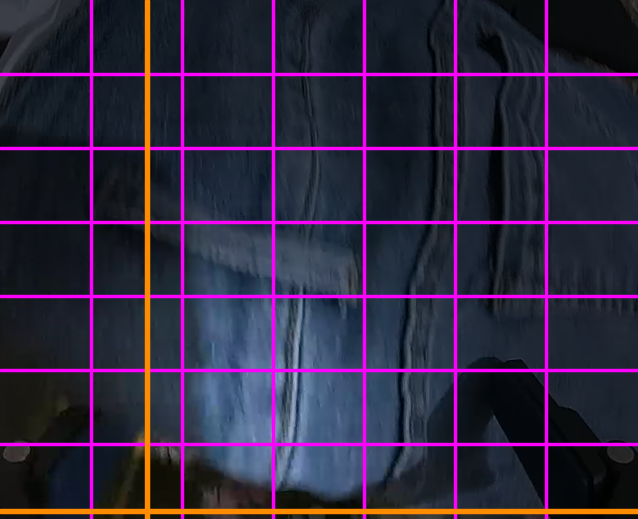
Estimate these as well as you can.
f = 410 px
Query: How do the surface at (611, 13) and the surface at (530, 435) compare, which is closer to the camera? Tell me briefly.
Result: Should be the surface at (530, 435).
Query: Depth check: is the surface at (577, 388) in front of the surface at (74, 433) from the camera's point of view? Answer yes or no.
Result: No
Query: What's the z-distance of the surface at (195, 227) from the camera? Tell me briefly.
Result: I'd say 7.8 centimetres.
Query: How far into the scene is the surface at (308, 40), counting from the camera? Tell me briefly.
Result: That's 10.1 centimetres.
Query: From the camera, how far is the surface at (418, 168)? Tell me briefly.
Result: Depth: 9.9 centimetres.
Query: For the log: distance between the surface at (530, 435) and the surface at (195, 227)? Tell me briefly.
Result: Best guess: 8.5 centimetres.
